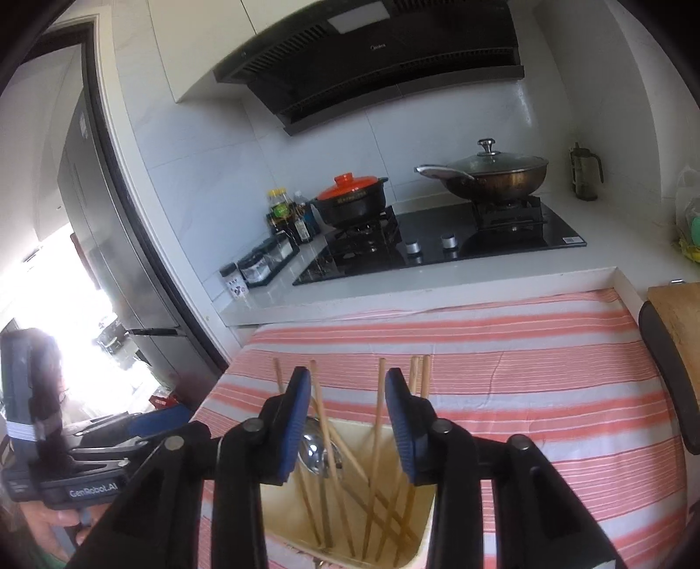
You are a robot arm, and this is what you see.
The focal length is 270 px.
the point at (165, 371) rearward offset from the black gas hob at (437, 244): 62.6 cm
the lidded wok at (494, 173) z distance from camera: 47.1 cm
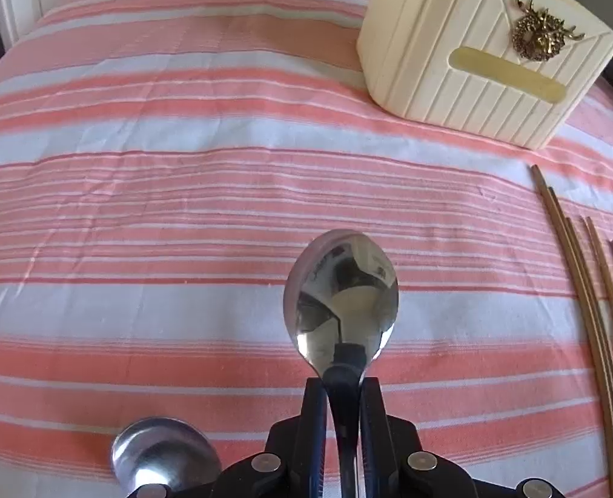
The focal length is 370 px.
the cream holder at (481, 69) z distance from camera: 20.0 cm
